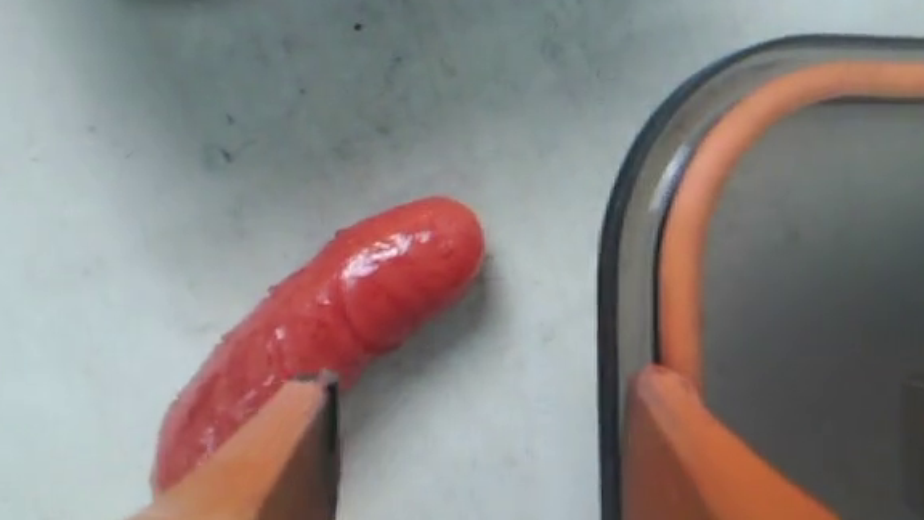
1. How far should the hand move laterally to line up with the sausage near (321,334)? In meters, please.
Left: 0.033m.
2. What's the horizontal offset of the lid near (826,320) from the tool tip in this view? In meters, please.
Right: 0.081m.
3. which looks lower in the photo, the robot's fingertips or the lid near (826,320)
The robot's fingertips.
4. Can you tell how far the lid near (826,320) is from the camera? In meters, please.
About 0.187m.
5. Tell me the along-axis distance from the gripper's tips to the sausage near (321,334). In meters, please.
About 0.045m.
